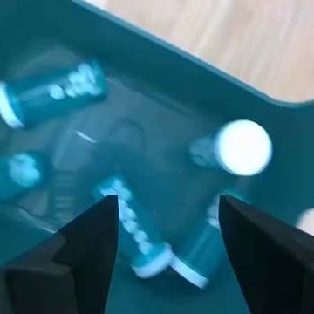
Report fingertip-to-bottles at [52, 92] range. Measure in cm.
about 10.4 cm
